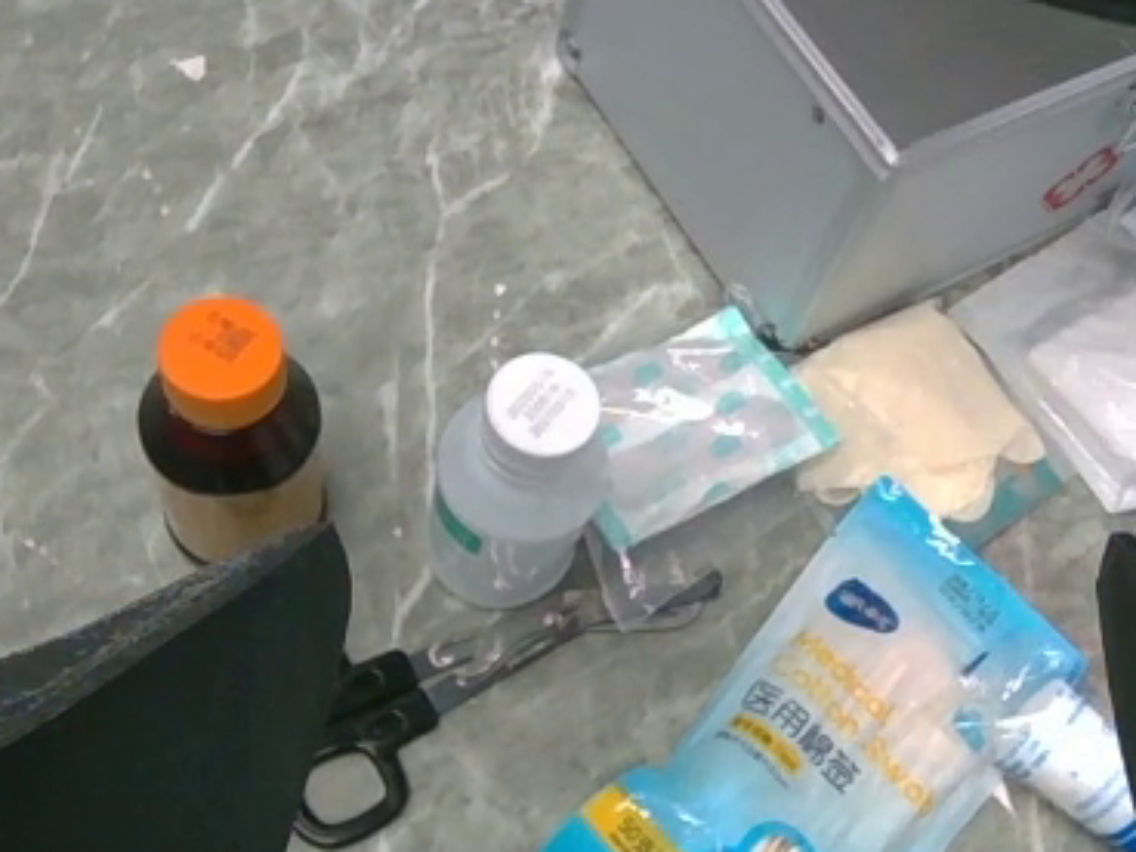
Operator: Camera-wise, the scissors @ column 405, row 689 or the orange cap @ column 214, row 344, which is closer?
Robot: Closer: the orange cap
Operator: Width of the orange cap @ column 214, row 344 please.
Robot: I'd say 2.9 cm.
Operator: Based on this photo, what's the distance between the orange cap @ column 214, row 344 and the scissors @ column 405, row 689?
Robot: It comes to 12.0 cm.
